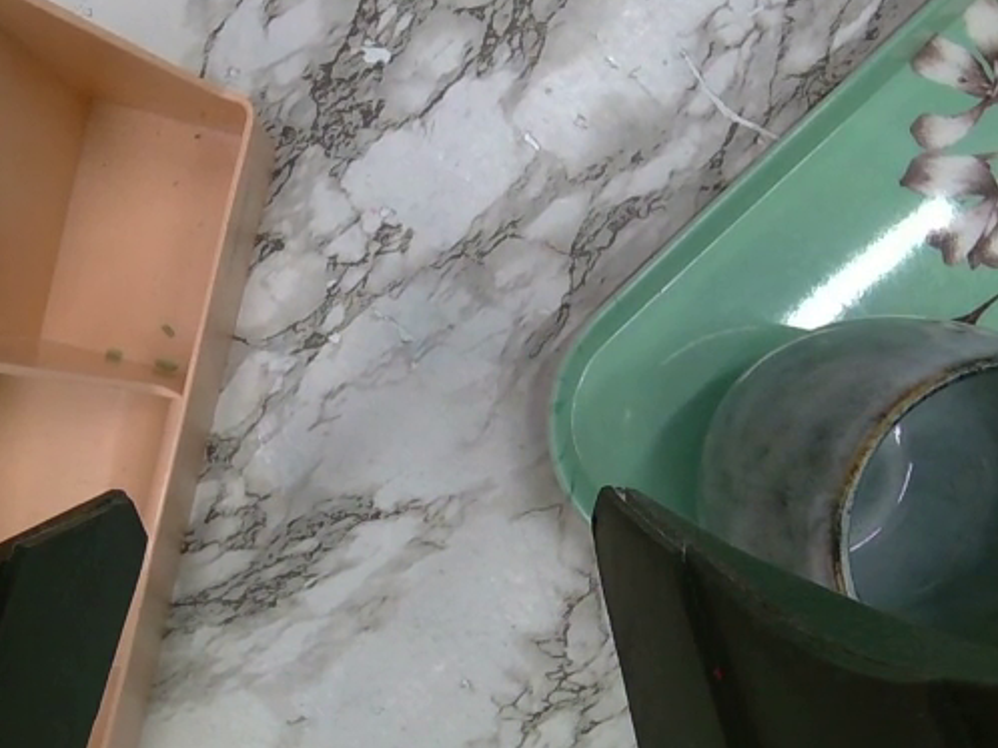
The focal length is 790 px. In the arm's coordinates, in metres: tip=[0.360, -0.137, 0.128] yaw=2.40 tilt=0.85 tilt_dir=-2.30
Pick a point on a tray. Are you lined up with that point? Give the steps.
Tray: at (892, 207)
Spot straight below the gripper: (381, 455)
Offset right in the picture ≈ 0.166 m
Offset up in the picture ≈ 0.080 m
Picture right, in the arm's axes = (cos(yaw), sin(yaw)) = (cos(2.40), sin(2.40)) = (-0.737, 0.675)
Picture up, in the arm's axes = (-sin(yaw), cos(yaw)) = (-0.675, -0.737)
Move = offset right × picture right + offset up × picture up = 0.166 × (-0.737, 0.675) + 0.080 × (-0.675, -0.737) = (-0.176, 0.053) m
Goal = tip + move = (0.360, -0.137) + (-0.176, 0.053) = (0.184, -0.084) m
Length of the move = √((-0.176)² + 0.053²) = 0.184 m
Lined up (within 0.02 m)? 0.184 ≥ 0.02, so no
